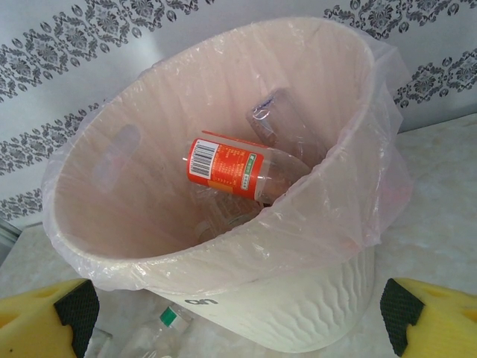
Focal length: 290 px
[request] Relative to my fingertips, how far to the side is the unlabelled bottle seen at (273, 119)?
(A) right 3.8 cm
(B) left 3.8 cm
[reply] (A)
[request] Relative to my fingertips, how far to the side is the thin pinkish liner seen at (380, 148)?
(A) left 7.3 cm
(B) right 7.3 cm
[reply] (B)
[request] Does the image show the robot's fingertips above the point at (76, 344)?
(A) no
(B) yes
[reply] (B)
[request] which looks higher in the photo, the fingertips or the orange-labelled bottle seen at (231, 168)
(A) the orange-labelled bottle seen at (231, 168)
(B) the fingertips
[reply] (A)
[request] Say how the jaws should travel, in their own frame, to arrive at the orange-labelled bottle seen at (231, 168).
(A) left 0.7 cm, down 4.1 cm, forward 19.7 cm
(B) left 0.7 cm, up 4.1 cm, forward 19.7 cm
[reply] (A)
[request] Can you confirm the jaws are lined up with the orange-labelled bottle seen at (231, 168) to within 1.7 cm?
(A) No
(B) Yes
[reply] (A)
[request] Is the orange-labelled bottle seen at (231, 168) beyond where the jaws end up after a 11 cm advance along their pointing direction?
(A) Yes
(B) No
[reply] (A)
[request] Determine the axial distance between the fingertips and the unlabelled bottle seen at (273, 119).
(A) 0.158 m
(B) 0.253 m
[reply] (B)
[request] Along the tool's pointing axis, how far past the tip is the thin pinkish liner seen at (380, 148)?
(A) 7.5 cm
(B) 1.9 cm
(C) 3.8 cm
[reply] (A)
